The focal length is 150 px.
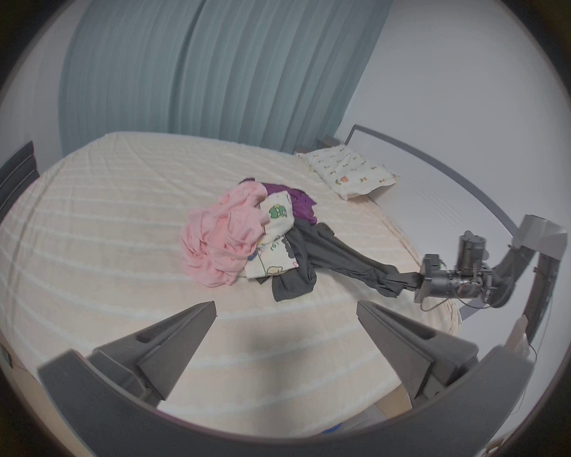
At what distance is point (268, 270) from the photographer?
30.1cm

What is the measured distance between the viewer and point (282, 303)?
301 millimetres

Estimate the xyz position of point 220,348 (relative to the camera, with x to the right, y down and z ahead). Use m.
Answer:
(-0.105, 0.197, 0.201)

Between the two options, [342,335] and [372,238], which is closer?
[342,335]

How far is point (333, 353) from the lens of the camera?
9.57 inches

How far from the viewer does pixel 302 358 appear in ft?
0.736

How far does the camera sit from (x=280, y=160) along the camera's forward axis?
1.004 m

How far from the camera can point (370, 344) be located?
0.270 m

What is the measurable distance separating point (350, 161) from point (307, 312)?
1.013 m

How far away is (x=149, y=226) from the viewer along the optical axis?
31.4 cm

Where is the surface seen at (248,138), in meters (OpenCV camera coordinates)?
(-0.356, -0.865, 1.346)

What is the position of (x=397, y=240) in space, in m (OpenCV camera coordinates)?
(0.593, 0.064, 0.703)

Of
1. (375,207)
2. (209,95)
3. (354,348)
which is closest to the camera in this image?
(354,348)

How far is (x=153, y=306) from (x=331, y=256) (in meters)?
0.388

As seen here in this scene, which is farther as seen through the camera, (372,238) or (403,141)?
(403,141)

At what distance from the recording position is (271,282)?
32.6 cm

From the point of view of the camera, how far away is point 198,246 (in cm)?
28.0

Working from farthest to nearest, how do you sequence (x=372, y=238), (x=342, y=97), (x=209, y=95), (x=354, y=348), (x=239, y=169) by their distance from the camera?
1. (x=342, y=97)
2. (x=209, y=95)
3. (x=239, y=169)
4. (x=372, y=238)
5. (x=354, y=348)

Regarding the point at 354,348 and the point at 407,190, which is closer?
the point at 354,348

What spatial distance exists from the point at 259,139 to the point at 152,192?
1.241 metres

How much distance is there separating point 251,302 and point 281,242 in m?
0.143

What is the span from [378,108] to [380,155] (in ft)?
1.515

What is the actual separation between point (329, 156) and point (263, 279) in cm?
109.0
